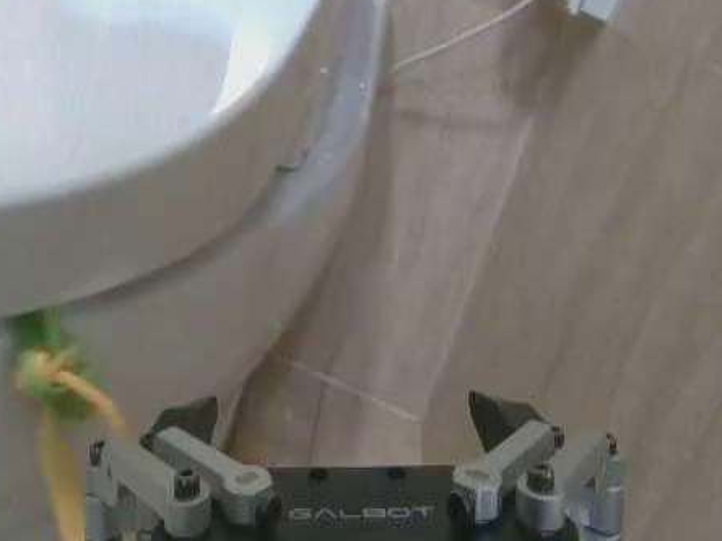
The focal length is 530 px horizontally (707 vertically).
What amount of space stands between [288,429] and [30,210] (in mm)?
669

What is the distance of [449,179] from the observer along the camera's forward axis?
2.574 feet

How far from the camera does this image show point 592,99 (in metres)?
0.613

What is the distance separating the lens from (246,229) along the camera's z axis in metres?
0.344

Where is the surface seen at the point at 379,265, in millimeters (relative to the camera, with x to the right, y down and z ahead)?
(27, -5, 824)

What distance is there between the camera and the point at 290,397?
0.865 meters

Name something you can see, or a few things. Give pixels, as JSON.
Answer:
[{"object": "lid", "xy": [43, 49]}, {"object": "band", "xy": [43, 379]}]

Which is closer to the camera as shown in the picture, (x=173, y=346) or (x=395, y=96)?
(x=173, y=346)

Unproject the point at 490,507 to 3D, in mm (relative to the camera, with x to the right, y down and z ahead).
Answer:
(30, 41, 126)

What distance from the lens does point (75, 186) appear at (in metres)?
0.210

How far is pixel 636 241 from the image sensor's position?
459 millimetres

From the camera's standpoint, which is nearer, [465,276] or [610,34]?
[610,34]

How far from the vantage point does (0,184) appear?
19.5cm

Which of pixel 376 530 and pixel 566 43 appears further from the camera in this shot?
pixel 566 43

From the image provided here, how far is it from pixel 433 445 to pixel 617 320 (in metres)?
0.423

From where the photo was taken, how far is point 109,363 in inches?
10.42

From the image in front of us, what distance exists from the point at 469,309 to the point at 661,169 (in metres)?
0.388

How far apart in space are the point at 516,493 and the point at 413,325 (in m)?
0.708
